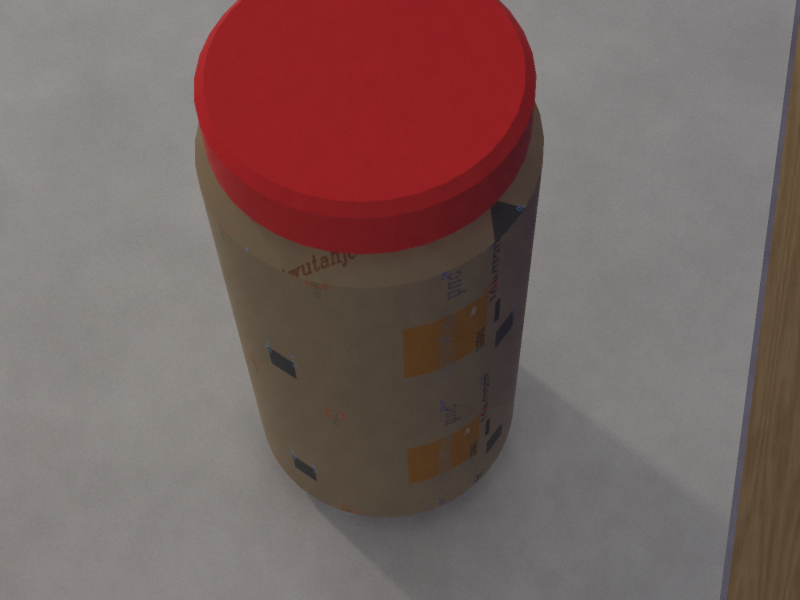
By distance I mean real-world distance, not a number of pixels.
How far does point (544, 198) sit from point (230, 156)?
17.5 cm

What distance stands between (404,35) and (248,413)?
0.144 meters

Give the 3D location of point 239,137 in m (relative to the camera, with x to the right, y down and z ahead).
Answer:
(-0.028, -0.028, 0.224)

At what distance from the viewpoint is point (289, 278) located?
9.25 inches

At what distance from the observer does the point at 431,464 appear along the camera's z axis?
0.304m

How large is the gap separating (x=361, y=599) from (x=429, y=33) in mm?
151

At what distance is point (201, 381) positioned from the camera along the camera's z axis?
0.354 meters

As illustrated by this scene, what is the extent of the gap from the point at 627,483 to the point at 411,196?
147 mm

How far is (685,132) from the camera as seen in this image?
394mm

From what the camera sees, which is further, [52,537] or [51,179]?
[51,179]

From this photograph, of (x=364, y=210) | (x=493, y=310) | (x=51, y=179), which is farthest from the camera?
(x=51, y=179)

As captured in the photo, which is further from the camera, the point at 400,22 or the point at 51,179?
the point at 51,179

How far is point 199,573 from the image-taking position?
32.7cm

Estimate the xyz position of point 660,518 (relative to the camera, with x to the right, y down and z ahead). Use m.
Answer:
(0.066, 0.056, 0.331)

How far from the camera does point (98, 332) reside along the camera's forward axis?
0.363m

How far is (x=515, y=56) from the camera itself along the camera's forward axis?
232 millimetres

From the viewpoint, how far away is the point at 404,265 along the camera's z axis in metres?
0.231
